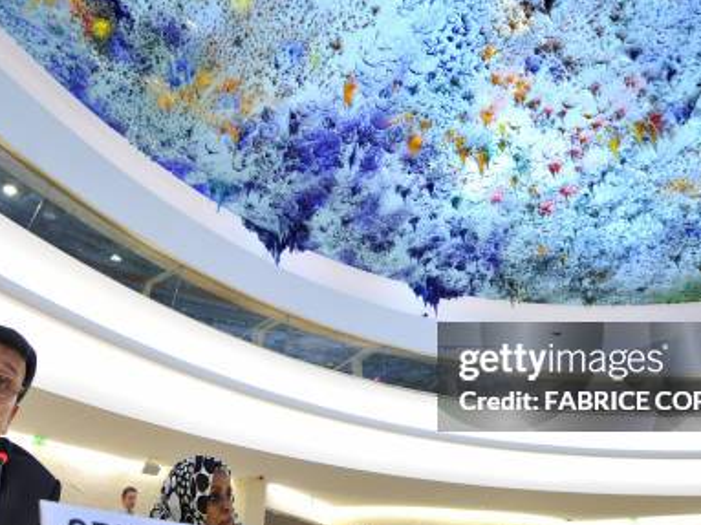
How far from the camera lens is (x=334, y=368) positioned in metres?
8.61

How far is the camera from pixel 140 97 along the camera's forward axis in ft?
18.4

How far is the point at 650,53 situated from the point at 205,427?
5967 millimetres

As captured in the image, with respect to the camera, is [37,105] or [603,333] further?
[603,333]

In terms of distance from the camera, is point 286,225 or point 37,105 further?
point 286,225

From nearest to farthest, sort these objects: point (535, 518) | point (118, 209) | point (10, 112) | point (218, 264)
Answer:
point (10, 112), point (118, 209), point (218, 264), point (535, 518)

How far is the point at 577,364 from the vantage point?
1027 cm

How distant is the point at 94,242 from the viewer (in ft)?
19.4

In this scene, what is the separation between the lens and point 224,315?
7.26 metres

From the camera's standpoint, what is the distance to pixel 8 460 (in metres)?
1.19

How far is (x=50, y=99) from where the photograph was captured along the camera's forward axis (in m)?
5.35

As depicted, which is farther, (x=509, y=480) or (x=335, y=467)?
(x=509, y=480)

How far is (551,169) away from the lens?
270 inches

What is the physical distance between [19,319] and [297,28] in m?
3.50

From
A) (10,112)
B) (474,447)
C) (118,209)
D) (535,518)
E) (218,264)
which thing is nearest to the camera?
(10,112)

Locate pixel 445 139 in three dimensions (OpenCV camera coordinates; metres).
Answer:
(1.04, -1.35, 6.49)

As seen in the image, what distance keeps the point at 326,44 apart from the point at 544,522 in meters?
11.5

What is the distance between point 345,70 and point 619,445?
8.11 m

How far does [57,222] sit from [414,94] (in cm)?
371

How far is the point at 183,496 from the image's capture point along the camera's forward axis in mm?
2144

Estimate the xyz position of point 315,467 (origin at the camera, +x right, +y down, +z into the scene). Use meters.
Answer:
(-0.47, 2.76, 8.00)

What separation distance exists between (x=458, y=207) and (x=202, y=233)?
3.11 metres

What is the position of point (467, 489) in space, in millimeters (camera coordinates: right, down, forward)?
(1838, 3569, 9422)
